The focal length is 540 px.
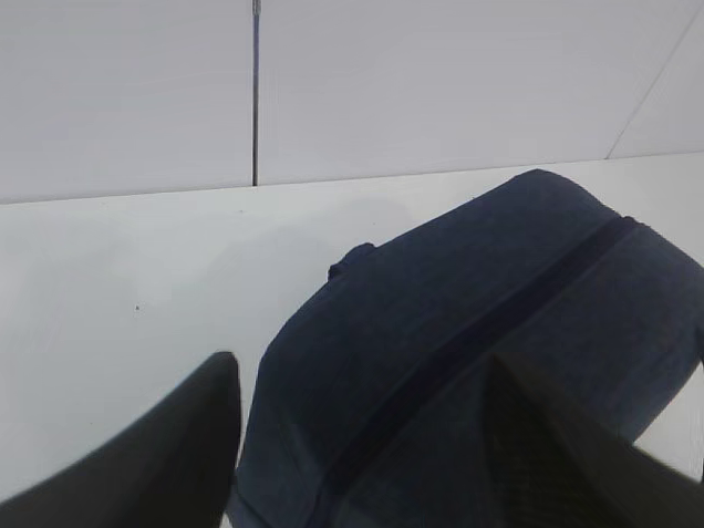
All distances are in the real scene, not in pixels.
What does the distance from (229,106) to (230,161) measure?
5.9 centimetres

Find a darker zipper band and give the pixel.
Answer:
(474, 330)

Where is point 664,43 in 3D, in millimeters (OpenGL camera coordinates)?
(293, 206, -507)

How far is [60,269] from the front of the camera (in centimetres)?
41.8

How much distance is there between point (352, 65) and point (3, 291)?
309 millimetres

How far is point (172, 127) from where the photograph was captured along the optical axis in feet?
1.412

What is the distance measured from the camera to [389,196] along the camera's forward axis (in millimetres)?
532

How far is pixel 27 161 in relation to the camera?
0.421 metres

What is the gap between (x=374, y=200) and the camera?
524 mm

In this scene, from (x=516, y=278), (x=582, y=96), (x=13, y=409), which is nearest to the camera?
(x=516, y=278)

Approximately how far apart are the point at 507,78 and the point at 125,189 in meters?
0.350

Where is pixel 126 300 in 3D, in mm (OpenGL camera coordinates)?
(-168, -27, -409)

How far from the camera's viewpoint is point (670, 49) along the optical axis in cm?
51.5

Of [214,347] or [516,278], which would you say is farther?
[214,347]

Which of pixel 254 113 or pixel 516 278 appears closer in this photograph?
pixel 516 278

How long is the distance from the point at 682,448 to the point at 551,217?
271mm

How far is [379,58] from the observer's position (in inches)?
16.88

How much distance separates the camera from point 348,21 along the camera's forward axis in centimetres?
39.5
